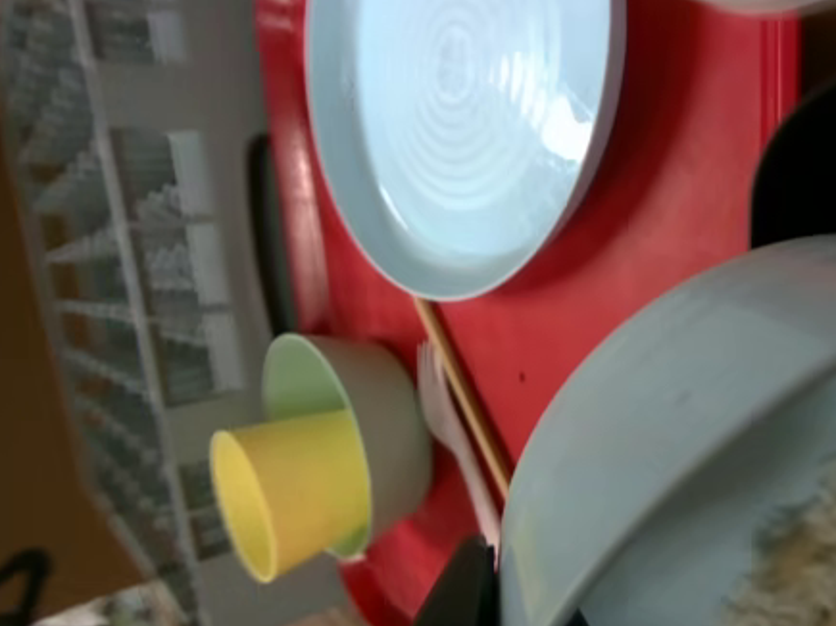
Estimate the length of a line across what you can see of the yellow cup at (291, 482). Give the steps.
Physical size ~ 6.5 cm
Edge pixels: (278, 422), (309, 556)
Apparent size = sqrt((309 - 278)**2 + (556 - 422)**2) = 138 px
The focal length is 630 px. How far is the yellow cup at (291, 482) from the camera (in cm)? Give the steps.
Distance = focal length * physical size / apparent size = 630 * 6.5 / 138 = 29.7 cm
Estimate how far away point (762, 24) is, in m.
0.160
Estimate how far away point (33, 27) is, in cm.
51.9
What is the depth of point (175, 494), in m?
0.357
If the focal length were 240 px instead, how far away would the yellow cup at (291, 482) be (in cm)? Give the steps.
Distance = focal length * physical size / apparent size = 240 * 6.5 / 138 = 11.3 cm
